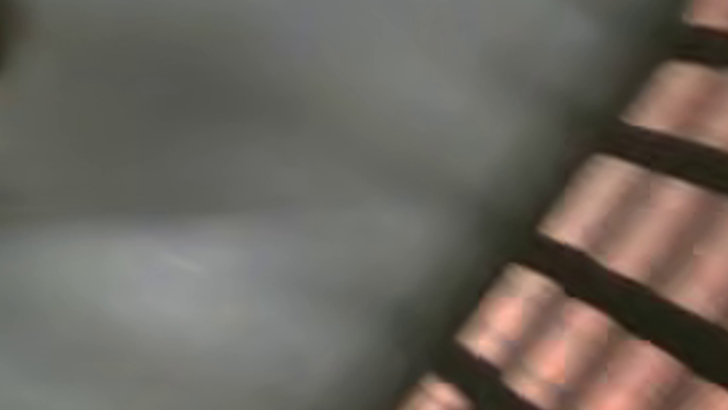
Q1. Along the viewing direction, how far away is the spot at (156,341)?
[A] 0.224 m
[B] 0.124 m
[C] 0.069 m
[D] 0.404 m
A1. A

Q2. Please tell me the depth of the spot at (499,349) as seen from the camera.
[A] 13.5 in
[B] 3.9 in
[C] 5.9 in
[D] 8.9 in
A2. D

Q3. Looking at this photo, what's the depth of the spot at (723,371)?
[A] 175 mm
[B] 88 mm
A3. A

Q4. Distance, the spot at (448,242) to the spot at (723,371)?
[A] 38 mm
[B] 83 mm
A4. B

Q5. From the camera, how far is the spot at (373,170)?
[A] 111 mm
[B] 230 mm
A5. B

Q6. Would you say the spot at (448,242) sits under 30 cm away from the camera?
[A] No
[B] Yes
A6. B

